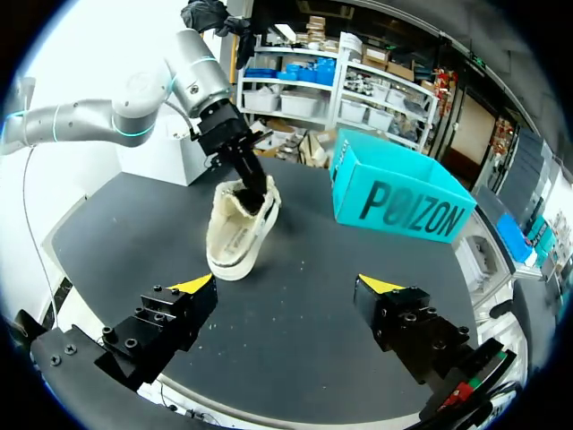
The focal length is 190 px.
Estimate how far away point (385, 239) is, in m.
0.405
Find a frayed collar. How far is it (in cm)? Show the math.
Pixel: (240, 228)
Opposite edges: (209, 220), (268, 232)
Size in the image = sqrt((268 - 209)^2 + (232 - 220)^2) = 60 px
Real size: about 10.5 cm
Distance = focal length * real size / size in the image = 190 * 10.5 / 60 = 33.2 cm
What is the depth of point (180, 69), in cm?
21.0
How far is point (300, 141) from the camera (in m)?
1.810
